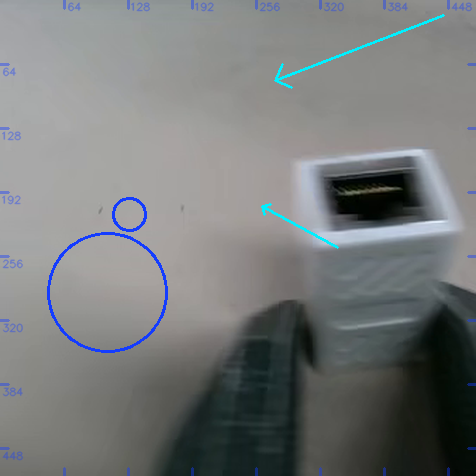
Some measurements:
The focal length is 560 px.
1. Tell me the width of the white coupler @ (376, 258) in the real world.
Something like 2.2 cm.
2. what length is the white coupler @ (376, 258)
It's about 3.7 cm long.
